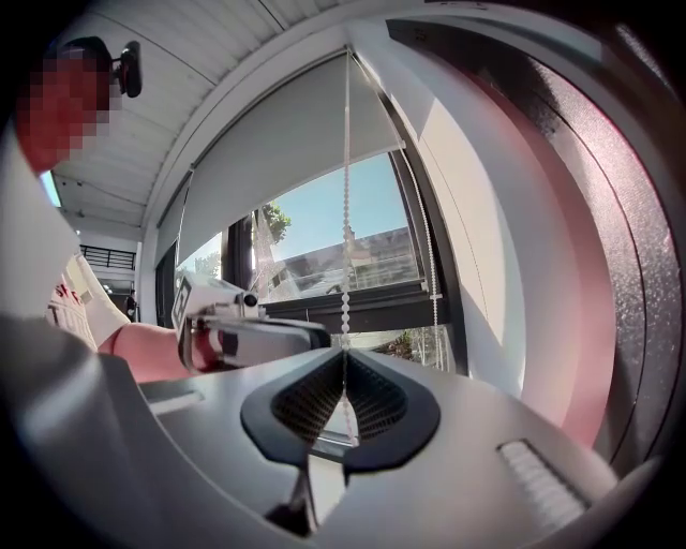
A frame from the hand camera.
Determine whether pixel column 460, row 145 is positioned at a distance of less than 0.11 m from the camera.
no
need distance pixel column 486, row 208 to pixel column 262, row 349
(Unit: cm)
29 cm
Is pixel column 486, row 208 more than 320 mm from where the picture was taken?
no
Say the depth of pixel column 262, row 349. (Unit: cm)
10 cm
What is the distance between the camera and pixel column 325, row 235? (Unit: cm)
59 cm
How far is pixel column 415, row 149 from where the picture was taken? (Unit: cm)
40 cm
